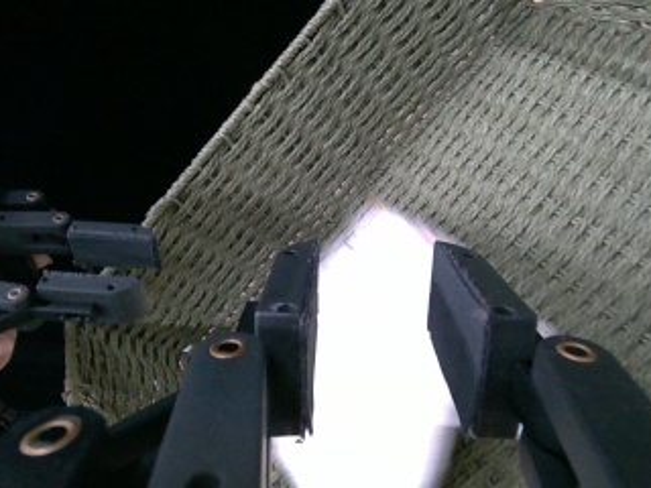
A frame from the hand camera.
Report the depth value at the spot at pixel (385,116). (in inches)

12.3 inches.

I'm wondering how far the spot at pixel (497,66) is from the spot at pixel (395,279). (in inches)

6.6 inches.

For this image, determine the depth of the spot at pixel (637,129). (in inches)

8.7 inches.

